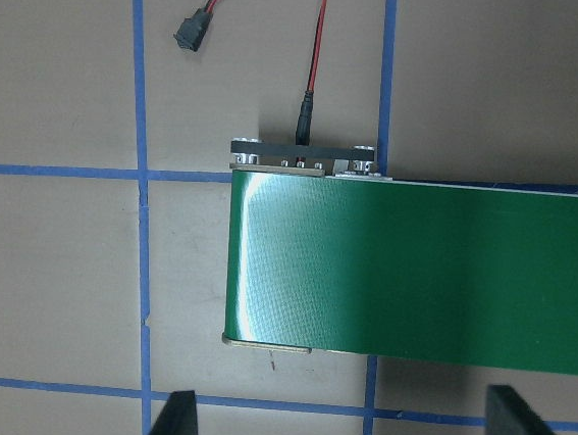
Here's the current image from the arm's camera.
Question: What margin of depth does point 58,252 have over point 403,189? Tell me briefly.
Answer: Around 11.9 centimeters, I think.

Question: Point 205,171 — depth? Tell me briefly.
Answer: That's 46.9 centimeters.

Question: Using depth, how far is point 435,290 from point 547,25? Tell me briefly.
Answer: Around 25.7 centimeters, point to point.

Question: Could you estimate how far point 96,105 is from the camera? Tell me briefly.
Answer: Roughly 47.4 centimeters.

Question: does point 417,163 exceed 20 centimeters in distance from the camera
Answer: Yep

Question: how far apart point 417,163 and point 205,171
Tell me briefly.
Answer: About 20.5 centimeters.

Question: Q: distance between point 96,105 and point 58,252? Tell me briefly.
Answer: Roughly 15.7 centimeters.

